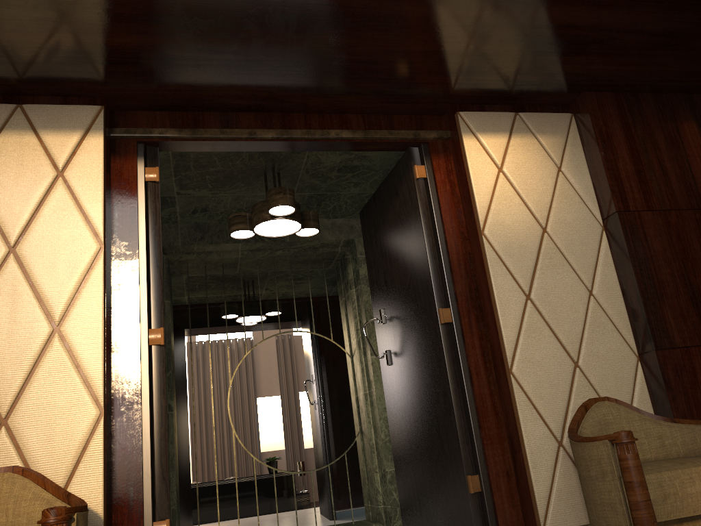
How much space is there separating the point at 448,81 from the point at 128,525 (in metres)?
2.11

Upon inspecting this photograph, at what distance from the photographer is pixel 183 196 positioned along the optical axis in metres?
3.58

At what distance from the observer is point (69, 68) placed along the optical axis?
2231mm

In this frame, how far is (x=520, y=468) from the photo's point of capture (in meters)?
2.34

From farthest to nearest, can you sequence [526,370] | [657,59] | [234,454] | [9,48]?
[234,454]
[657,59]
[526,370]
[9,48]

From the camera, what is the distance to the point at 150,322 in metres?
2.31

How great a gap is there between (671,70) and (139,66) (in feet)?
7.56

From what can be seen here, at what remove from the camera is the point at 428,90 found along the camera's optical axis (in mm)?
2658

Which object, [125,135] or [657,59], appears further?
[657,59]

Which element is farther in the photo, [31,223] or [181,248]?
[181,248]

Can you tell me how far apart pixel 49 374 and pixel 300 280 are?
2.42 m

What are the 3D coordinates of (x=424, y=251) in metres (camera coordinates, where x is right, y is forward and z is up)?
(0.33, 2.70, 0.05)

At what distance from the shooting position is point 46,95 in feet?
7.76

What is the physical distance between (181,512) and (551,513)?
2368 mm

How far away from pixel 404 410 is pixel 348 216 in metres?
1.64

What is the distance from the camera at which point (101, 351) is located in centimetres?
208

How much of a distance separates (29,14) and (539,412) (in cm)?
229

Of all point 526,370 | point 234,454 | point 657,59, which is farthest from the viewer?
point 234,454

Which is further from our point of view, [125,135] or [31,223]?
[125,135]

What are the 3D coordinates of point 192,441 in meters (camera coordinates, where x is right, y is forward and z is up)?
(-1.00, 3.83, -1.13)

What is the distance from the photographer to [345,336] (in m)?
4.28

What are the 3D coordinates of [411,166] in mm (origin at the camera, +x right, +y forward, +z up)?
(281, 2812, 449)

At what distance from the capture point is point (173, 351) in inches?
157
